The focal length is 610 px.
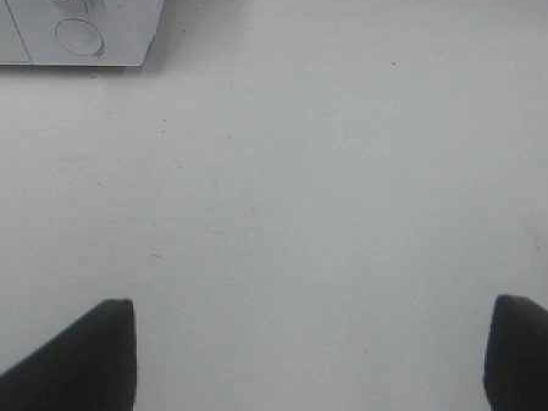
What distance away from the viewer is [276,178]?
1.506 ft

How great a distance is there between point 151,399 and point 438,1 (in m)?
0.46

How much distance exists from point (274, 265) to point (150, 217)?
0.10 metres

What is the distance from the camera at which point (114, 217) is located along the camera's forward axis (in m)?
0.44

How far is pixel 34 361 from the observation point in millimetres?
94

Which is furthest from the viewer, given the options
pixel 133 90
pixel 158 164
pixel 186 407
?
pixel 133 90

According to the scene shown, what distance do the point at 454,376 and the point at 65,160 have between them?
1.050 feet

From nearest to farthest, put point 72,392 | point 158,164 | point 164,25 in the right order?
point 72,392
point 158,164
point 164,25

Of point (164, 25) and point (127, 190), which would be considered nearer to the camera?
point (127, 190)

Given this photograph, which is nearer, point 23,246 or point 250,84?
point 23,246

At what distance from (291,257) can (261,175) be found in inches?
3.10

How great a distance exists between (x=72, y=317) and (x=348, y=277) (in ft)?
0.58

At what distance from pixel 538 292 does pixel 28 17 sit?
42.6 centimetres

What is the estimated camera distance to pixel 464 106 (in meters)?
0.51

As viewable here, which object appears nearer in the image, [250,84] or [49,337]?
[49,337]

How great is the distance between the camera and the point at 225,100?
515mm

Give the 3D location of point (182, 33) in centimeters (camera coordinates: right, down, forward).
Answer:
(-8.6, -16.2, 57.4)

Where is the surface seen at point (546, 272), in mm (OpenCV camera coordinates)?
(182, 45, 401)

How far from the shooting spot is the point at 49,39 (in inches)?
19.75

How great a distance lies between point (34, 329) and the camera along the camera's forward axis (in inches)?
15.34

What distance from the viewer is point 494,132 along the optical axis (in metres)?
0.49

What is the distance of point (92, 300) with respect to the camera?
1.314 ft

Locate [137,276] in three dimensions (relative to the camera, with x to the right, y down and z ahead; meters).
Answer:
(-0.089, 0.046, 0.410)
